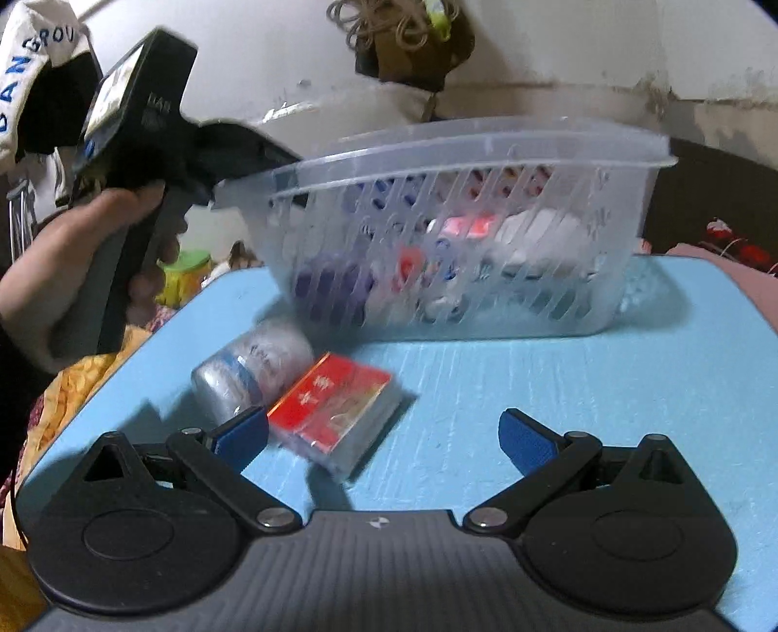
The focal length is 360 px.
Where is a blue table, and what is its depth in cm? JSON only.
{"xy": [558, 389], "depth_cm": 18.4}
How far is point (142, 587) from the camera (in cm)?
3.2
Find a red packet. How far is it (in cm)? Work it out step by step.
Pixel: (336, 406)
Endpoints: (298, 381), (376, 438)
Apparent size = √((376 - 298)² + (438 - 381)²) = 97 px
Real size ≈ 5.2 cm
Distance = focal length × real size / apparent size = 360 × 5.2 / 97 = 19.3 cm
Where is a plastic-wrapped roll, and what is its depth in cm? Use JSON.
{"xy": [253, 365], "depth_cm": 18.9}
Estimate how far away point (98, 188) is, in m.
0.14
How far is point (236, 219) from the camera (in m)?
1.05
